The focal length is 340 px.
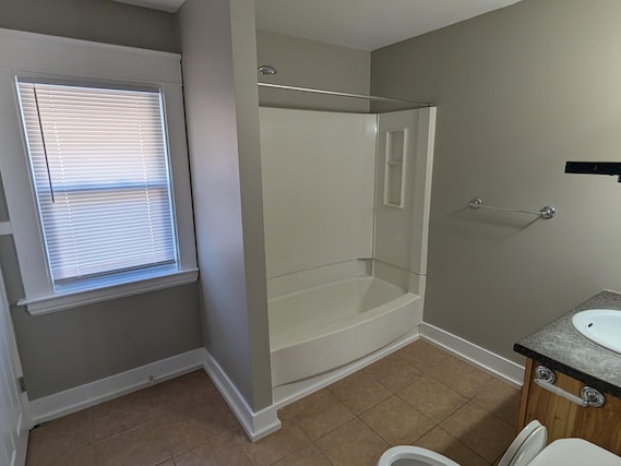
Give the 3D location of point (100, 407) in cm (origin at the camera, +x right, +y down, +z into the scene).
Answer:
(-128, 107, 213)

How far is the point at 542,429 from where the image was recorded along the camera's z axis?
1.07 meters

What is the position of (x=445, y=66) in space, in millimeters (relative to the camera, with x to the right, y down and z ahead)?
(944, -1162, 2349)

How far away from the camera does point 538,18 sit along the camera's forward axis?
1.86 metres

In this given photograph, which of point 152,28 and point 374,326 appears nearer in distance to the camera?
point 152,28

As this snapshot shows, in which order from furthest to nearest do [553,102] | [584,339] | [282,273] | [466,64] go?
[282,273], [466,64], [553,102], [584,339]

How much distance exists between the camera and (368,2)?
1946mm

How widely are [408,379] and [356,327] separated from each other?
0.52 meters

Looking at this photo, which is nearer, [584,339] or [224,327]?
[584,339]

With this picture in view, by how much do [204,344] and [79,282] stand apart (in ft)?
2.96

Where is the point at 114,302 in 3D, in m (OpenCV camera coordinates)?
(-1.20, 0.43, 2.13)

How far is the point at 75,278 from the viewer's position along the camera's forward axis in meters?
2.03

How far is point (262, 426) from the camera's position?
74.4 inches

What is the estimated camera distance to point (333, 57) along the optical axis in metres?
2.71

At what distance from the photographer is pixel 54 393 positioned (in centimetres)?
203

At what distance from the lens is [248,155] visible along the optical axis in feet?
5.22

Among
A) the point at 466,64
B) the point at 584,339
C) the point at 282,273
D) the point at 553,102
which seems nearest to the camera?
the point at 584,339

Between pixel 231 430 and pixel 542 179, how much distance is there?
2.29 m

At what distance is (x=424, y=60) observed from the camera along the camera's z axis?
248 cm

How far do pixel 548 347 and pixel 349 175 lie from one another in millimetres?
1942

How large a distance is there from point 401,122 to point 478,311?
1.53m

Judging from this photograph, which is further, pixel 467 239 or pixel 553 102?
pixel 467 239

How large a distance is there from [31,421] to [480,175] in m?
3.09
